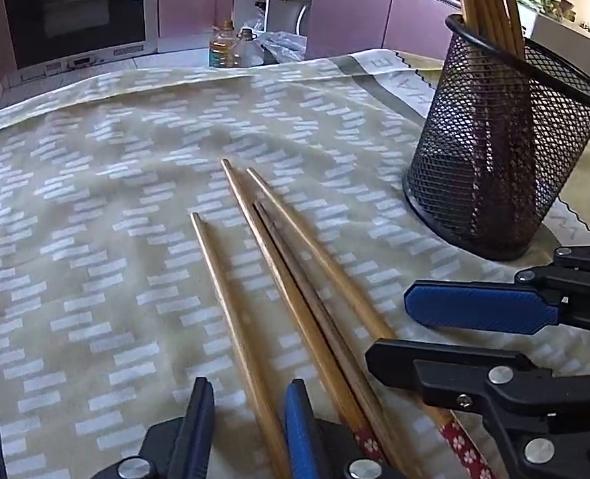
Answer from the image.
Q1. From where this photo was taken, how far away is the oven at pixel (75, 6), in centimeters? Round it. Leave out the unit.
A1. 169

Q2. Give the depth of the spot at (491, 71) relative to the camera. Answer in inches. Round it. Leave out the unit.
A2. 6

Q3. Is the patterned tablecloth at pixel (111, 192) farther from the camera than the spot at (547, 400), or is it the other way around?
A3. patterned tablecloth at pixel (111, 192)

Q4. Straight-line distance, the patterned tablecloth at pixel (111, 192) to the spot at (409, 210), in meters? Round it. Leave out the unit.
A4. 0.15

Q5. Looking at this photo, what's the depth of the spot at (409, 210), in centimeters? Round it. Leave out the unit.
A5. 20

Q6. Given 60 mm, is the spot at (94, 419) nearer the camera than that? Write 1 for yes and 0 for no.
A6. 0

